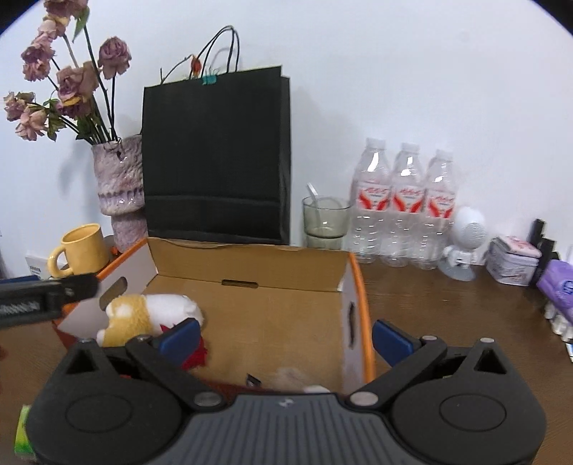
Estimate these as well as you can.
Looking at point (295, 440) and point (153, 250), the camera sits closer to point (295, 440).
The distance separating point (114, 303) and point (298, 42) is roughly 50.4 cm.
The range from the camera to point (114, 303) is 26.6 cm.
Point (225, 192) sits 40.2 cm from the camera.
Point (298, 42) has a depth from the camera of 36.1 cm.
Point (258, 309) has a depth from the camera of 36.5 cm.
